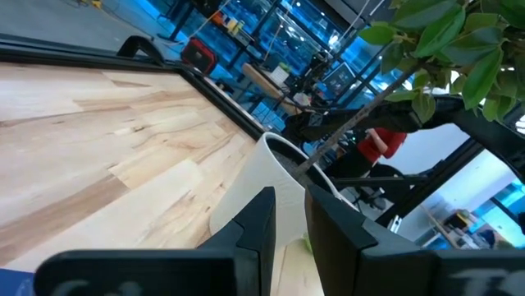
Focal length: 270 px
To reach the plant pot located at (263, 173), the hand has to go left.
Along the tool axis, the plant pot located at (263, 173) sits beyond the tool tip by 169 mm.
